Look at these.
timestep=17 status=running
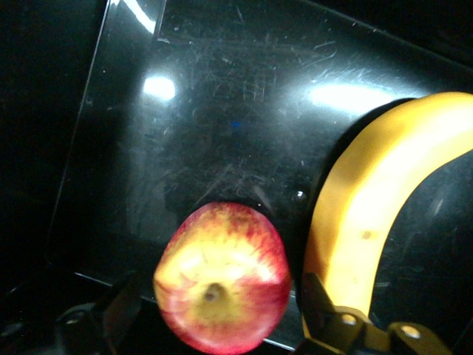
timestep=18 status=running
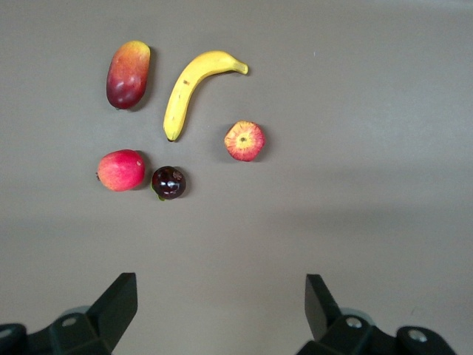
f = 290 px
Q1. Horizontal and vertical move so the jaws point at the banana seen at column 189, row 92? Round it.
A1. Left: 8 cm, up: 19 cm.

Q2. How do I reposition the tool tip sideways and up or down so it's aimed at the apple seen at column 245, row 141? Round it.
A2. Right: 2 cm, up: 10 cm.

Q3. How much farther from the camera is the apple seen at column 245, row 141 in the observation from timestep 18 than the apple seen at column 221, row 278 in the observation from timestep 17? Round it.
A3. 34 cm.

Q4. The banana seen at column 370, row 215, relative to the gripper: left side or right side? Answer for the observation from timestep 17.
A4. Right.

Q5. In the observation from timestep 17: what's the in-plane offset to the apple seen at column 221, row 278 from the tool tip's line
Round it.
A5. Right: 0 cm, up: 2 cm.

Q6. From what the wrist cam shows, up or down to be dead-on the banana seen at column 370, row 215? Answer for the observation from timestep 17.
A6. Up.

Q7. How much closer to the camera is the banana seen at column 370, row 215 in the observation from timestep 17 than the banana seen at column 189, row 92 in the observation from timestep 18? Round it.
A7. 36 cm.

